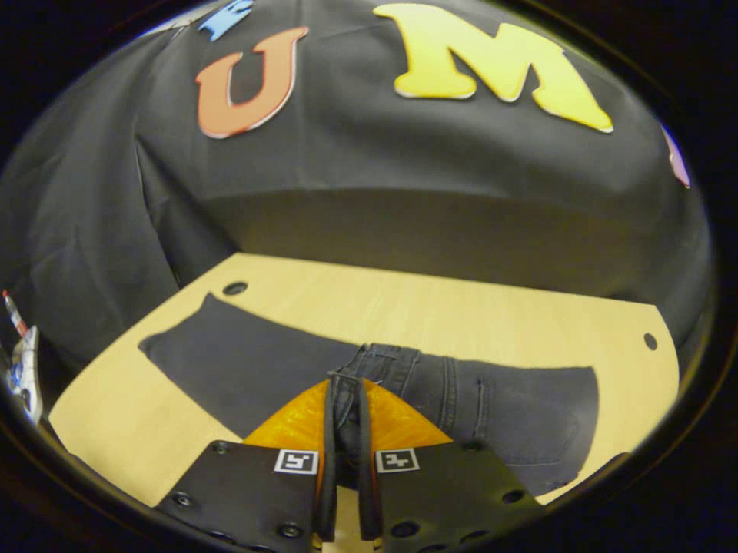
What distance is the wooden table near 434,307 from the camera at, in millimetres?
383 mm, roughly.
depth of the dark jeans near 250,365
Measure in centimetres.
Depth: 25.9 cm.
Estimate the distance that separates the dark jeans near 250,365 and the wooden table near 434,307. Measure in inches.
It's about 11.3 in.
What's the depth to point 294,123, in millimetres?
Point 294,123 sits about 367 mm away.
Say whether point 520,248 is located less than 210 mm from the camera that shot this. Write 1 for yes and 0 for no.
0
